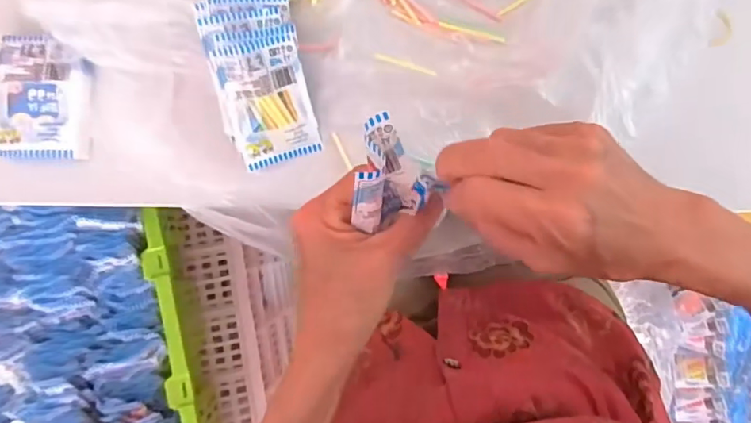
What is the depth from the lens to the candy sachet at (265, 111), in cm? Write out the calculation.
Edges: (234, 42), (267, 169)
Actual span across the view ≈ 10.9 cm
Span in the image = √((267 - 234)² + (169 - 42)²) = 131 px
Focal length ≈ 530 px
Depth = focal length × actual span / span in the image = 530 × 10.9 / 131 = 44.1 cm
